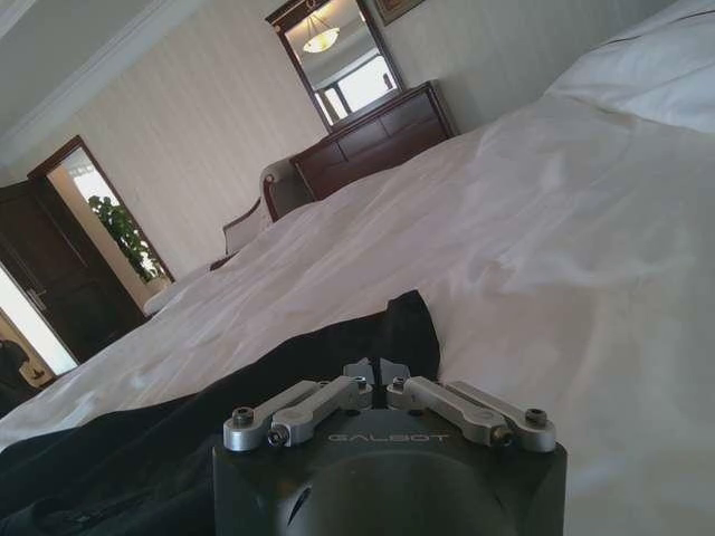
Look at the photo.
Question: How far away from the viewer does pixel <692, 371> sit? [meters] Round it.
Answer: It's roughly 0.2 m from the lens.

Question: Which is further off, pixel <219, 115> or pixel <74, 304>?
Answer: Farther: pixel <74, 304>

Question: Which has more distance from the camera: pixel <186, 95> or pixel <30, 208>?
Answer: It's pixel <30, 208>.

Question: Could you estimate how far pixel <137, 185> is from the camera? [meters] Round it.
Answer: 4.3 m or so.

